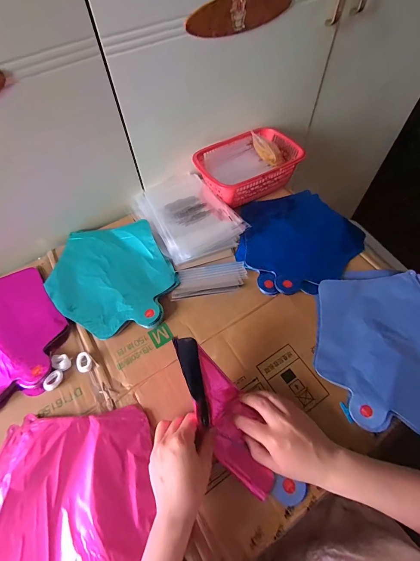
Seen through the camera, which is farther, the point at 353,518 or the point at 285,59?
the point at 285,59

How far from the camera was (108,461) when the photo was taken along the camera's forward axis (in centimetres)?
36.9

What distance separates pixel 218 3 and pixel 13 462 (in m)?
0.720

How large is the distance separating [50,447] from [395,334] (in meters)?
0.539

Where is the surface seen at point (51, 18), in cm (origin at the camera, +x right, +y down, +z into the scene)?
(-33.0, -54.4, 58.8)

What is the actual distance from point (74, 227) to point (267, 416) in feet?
1.853

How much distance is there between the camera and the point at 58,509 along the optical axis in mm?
349

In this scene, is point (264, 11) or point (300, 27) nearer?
point (264, 11)

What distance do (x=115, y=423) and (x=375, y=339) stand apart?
0.414 m

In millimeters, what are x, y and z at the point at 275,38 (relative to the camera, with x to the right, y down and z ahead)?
(131, -484, 565)

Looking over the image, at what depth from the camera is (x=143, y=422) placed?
0.395 meters

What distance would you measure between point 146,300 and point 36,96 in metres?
0.476

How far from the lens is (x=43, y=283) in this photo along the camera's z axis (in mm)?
529

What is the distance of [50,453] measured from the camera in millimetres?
376

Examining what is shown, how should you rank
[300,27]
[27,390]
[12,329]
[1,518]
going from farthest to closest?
[300,27]
[12,329]
[27,390]
[1,518]

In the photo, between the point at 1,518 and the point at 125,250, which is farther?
the point at 125,250

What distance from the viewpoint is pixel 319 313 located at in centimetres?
47.5

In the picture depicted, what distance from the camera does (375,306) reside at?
1.572ft

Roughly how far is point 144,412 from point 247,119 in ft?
2.242

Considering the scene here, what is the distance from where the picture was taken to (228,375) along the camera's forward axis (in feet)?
1.414

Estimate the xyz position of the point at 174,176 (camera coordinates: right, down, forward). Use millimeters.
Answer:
(-83, -242, 658)

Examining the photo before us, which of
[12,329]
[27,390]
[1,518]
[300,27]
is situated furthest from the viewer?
[300,27]

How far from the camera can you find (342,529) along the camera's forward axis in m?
0.434
